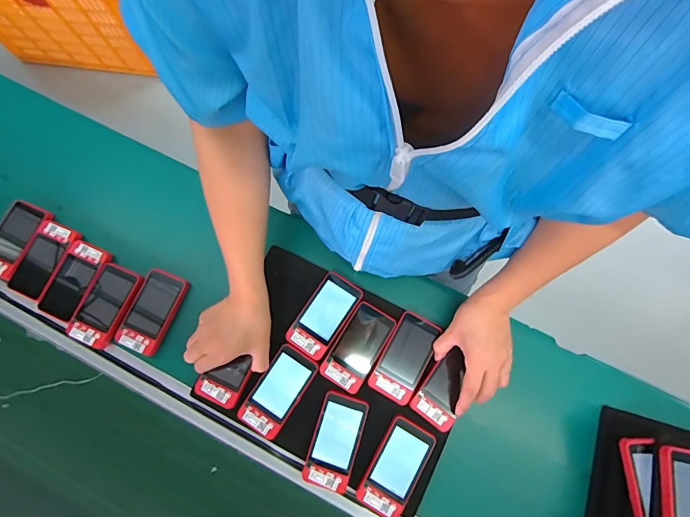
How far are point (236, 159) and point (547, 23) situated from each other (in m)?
0.331

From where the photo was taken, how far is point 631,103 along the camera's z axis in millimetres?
209

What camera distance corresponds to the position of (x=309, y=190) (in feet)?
1.446

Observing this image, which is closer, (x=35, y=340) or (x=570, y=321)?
(x=35, y=340)

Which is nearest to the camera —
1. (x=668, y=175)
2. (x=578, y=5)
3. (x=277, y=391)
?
(x=578, y=5)

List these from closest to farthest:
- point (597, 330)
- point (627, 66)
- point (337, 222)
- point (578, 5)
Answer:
point (578, 5) < point (627, 66) < point (337, 222) < point (597, 330)

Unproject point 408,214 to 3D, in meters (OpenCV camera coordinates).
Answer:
(0.061, -0.042, 0.391)

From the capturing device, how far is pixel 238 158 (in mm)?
421

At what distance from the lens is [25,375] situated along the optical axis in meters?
0.584

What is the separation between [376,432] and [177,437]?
11.42 inches

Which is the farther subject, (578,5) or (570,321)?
(570,321)

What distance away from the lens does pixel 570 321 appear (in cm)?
169.5

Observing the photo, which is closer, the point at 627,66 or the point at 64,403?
the point at 627,66

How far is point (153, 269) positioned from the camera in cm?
61.2

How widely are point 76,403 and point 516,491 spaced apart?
66.0 cm

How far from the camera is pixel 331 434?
0.543 meters

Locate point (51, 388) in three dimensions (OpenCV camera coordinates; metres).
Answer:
(-0.431, 0.191, 0.582)

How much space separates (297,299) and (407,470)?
0.274m

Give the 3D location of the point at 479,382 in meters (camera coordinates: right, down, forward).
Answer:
(0.170, 0.158, 0.514)

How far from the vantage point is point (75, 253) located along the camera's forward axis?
0.612 m

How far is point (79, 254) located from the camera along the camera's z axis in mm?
612

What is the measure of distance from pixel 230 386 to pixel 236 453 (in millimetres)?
103

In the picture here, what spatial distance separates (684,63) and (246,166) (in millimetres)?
358
